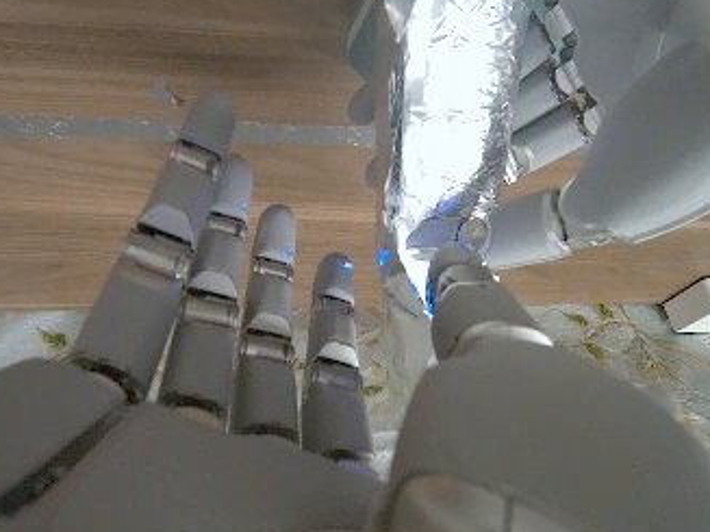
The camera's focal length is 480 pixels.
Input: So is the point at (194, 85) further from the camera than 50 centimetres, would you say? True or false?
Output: False.
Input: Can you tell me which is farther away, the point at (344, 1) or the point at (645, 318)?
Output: The point at (645, 318).
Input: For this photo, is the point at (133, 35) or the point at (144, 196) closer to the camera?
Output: The point at (133, 35).
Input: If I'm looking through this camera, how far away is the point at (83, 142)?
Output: ~35.8 centimetres.
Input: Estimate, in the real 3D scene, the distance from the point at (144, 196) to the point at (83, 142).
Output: ~6.6 centimetres.
